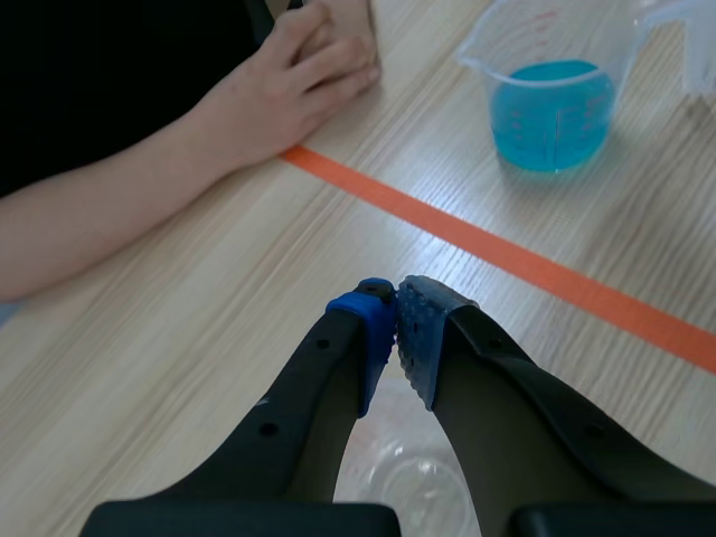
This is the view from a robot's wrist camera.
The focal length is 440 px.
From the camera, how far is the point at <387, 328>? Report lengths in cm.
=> Maybe 11.7 centimeters.
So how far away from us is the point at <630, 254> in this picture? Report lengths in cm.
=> About 25.9 centimeters from the camera.
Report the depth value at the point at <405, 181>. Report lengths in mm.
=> Its depth is about 339 millimeters.
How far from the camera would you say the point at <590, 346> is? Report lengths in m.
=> Maybe 0.243 meters.
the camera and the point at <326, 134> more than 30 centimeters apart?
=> yes
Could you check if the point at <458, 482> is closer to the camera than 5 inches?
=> no
